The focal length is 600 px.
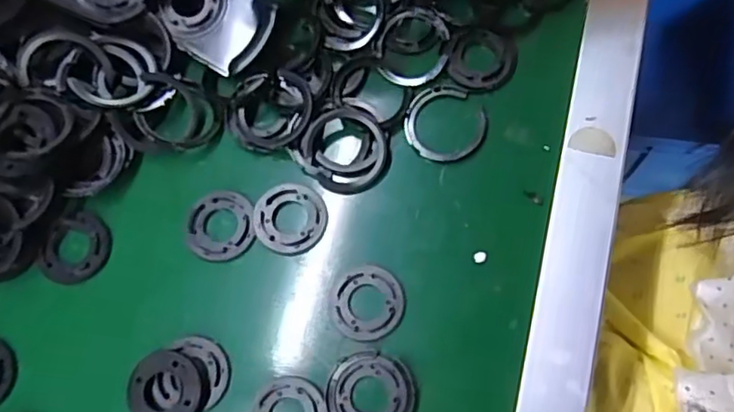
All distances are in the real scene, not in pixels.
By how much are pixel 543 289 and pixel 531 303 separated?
0.038 feet

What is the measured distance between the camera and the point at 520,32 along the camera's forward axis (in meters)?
0.394

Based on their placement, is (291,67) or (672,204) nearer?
(291,67)

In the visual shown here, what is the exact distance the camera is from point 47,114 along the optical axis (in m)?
0.391

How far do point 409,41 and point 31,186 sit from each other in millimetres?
250

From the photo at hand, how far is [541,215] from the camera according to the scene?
1.181ft

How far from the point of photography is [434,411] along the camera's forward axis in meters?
0.341

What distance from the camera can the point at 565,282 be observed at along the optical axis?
0.349m

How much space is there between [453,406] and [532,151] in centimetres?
16.2

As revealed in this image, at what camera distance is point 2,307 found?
0.403 meters

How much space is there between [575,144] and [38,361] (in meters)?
0.359

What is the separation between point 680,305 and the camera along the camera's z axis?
1.613 feet

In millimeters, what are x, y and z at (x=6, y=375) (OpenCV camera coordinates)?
(-210, 100, 385)

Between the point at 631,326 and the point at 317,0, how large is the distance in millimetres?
362

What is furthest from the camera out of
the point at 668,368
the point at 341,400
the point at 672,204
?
the point at 672,204

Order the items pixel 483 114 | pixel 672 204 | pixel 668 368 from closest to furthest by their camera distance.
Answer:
pixel 483 114 < pixel 668 368 < pixel 672 204

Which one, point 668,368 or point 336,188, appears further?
point 668,368

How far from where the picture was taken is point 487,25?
1.292 feet

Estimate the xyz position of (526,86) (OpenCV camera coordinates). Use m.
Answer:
(0.105, -0.079, 0.386)

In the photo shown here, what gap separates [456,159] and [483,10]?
0.102 m

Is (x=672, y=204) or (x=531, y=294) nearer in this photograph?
(x=531, y=294)

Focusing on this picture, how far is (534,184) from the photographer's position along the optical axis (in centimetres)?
36.6

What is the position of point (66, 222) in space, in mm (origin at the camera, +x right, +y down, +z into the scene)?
(-184, 10, 401)
